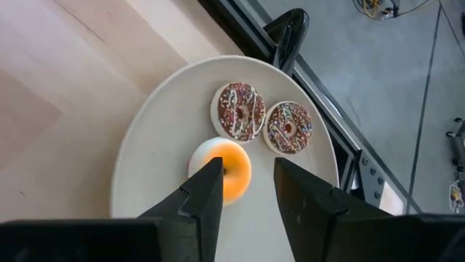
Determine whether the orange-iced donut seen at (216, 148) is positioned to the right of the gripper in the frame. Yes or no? No
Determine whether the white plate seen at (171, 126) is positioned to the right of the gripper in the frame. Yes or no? No
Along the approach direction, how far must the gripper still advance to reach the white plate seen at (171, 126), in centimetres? 5.9 cm
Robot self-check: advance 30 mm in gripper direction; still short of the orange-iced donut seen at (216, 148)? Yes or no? Yes
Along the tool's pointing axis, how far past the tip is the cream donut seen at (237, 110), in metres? 0.081 m
